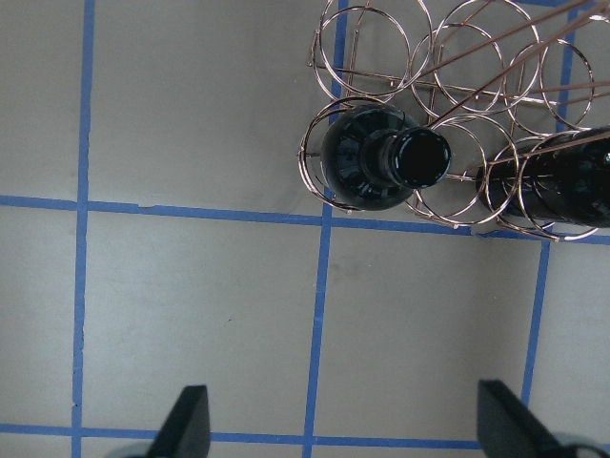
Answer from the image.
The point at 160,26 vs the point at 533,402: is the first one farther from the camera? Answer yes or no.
No.
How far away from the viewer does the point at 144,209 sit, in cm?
44.1 cm.
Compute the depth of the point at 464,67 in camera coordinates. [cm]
44.7 cm.
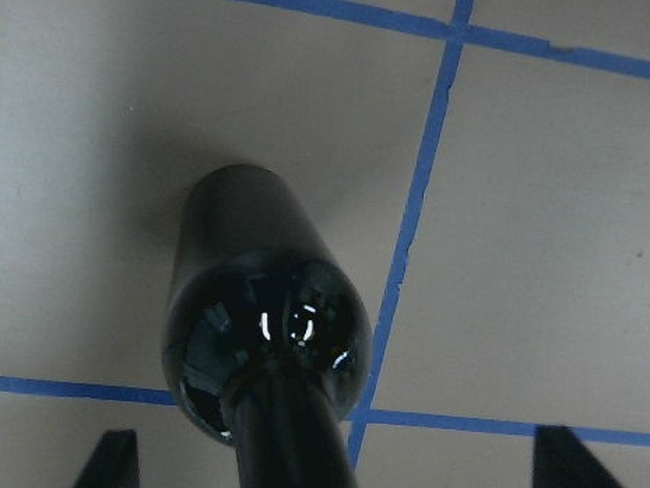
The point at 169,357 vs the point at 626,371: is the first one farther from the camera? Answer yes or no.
No.
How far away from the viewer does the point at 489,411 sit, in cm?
43.6 cm.
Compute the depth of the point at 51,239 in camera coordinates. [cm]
34.7 cm.
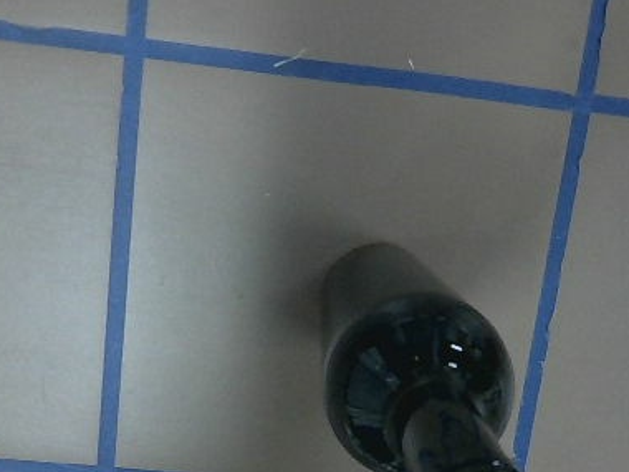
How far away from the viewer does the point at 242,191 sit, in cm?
42.0 cm.
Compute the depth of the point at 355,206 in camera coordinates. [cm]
42.2 cm.
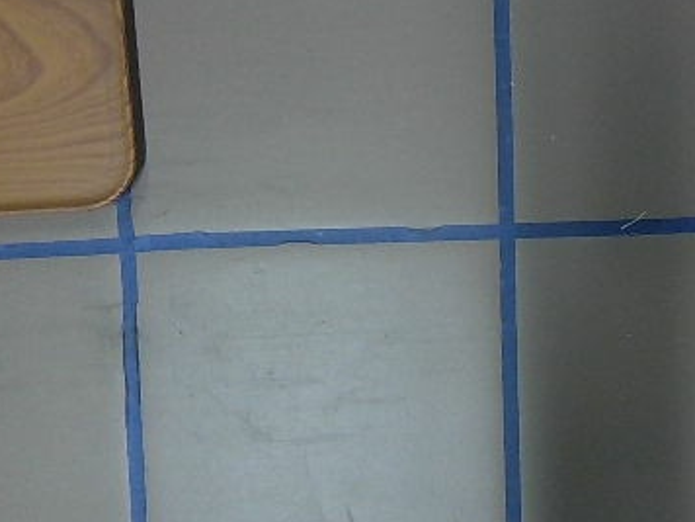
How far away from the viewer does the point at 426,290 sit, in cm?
57.3 cm.
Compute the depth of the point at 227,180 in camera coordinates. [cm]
58.4 cm.
